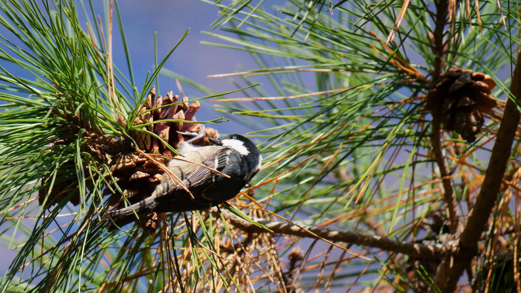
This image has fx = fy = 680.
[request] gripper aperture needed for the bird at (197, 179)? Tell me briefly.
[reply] The bird at (197, 179) has a width of 4.3 cm.
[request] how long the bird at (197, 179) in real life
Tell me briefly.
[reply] The true length of the bird at (197, 179), not its pixel size, is 10.4 cm.
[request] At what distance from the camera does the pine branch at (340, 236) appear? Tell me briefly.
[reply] The pine branch at (340, 236) is at a depth of 45.4 cm.
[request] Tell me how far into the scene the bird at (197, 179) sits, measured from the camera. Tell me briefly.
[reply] The bird at (197, 179) appears at a camera distance of 41.9 cm.
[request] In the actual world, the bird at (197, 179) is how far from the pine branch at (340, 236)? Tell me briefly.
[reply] The estimated distance from the pine branch at (340, 236) to the bird at (197, 179) is 10.6 cm.
